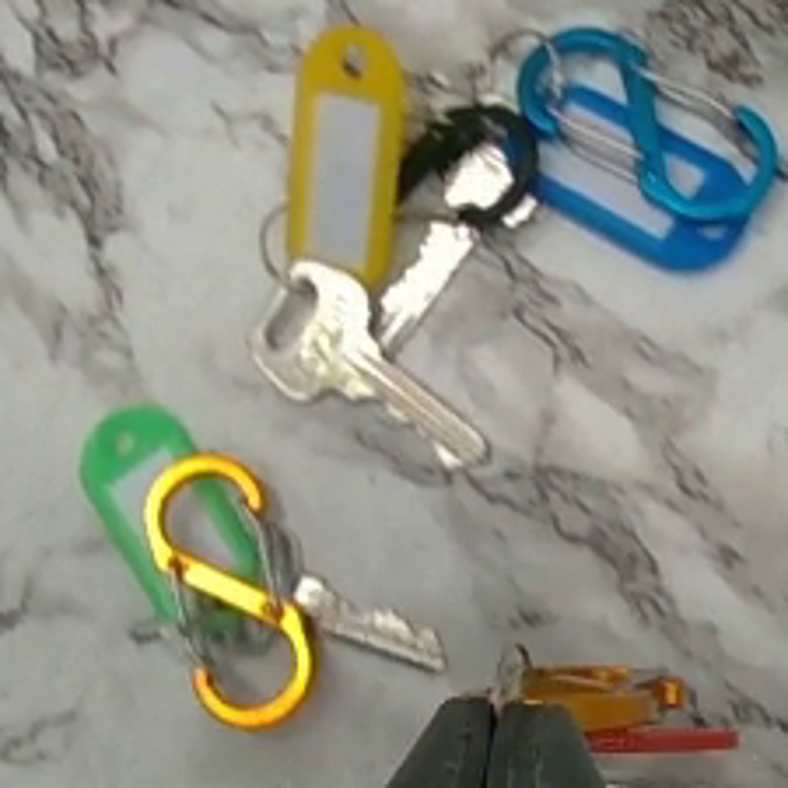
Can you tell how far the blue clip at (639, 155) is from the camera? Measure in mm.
The blue clip at (639, 155) sits about 240 mm away.
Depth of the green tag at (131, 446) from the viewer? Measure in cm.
It's about 26.4 cm away.
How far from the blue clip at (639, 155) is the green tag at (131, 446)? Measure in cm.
Close to 11.0 cm.
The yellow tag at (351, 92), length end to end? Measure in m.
That's around 0.041 m.
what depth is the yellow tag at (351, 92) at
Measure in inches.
It's roughly 9.6 in from the lens.
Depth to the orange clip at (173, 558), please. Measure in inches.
Approximately 9.9 in.
